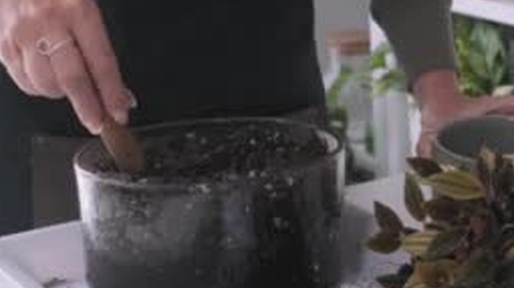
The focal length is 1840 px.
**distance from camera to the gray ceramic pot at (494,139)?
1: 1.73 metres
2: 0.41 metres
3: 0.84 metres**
1

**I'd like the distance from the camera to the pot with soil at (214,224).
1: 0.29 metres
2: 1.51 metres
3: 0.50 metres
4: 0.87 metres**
2

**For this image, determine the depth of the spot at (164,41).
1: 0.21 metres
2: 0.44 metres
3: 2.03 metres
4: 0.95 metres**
3

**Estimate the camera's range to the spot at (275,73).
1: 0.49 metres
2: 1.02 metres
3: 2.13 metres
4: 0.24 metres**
3

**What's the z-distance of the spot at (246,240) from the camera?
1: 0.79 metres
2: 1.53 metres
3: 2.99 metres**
2

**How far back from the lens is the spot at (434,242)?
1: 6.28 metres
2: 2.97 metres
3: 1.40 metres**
3

